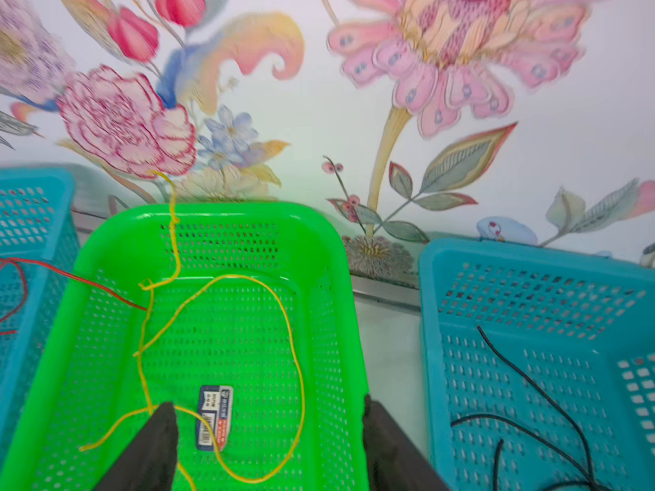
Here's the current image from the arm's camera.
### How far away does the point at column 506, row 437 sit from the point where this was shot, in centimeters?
about 35.9cm

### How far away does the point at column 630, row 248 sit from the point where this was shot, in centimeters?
about 36.2cm

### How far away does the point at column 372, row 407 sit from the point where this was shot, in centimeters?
about 9.5cm

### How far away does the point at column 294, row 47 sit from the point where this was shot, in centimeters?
about 23.6cm

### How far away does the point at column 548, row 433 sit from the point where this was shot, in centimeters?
about 36.9cm

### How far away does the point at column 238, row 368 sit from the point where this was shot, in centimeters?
about 34.5cm

